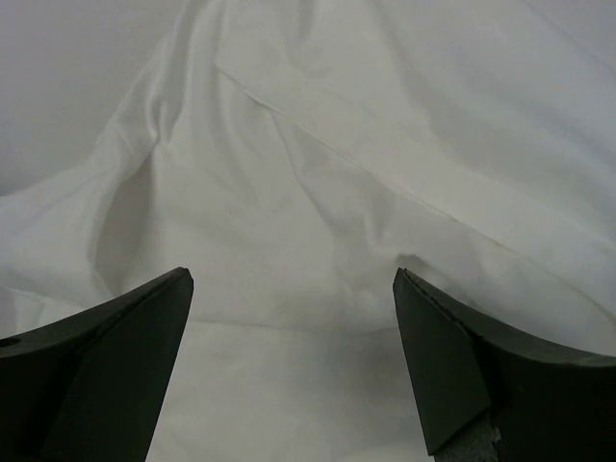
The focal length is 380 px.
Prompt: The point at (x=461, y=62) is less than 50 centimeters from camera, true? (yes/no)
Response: yes

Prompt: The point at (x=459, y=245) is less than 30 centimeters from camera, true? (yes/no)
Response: yes

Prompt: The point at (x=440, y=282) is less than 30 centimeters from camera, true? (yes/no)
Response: yes

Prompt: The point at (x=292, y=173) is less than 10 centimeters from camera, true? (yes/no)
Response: no

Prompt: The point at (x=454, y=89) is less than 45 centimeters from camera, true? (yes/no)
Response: yes

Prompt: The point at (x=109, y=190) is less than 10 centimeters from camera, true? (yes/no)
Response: no

